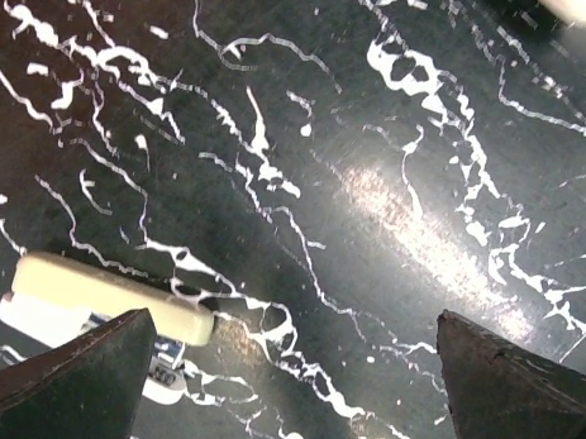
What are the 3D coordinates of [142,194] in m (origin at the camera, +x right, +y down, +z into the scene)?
(-0.083, -0.014, 0.275)

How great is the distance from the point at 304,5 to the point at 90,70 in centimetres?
12.1

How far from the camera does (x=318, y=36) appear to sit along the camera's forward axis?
27.6 cm

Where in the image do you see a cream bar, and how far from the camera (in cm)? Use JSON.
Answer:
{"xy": [106, 301], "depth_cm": 24.5}

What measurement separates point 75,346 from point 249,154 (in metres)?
0.180

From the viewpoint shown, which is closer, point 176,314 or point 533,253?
point 176,314

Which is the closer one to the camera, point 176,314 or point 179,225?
point 176,314

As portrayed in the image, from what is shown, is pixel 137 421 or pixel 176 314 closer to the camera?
pixel 176 314

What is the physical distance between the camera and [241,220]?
0.275 metres

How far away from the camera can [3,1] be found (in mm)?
275

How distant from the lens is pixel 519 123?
276 millimetres

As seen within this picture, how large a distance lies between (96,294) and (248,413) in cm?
10.7

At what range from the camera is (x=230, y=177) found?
275 millimetres

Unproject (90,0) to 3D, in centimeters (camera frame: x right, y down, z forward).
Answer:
(-10.9, -11.8, 27.5)

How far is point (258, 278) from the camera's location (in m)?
0.275

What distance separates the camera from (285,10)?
0.276m

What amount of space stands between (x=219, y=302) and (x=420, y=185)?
130mm

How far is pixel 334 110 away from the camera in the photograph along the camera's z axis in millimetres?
276
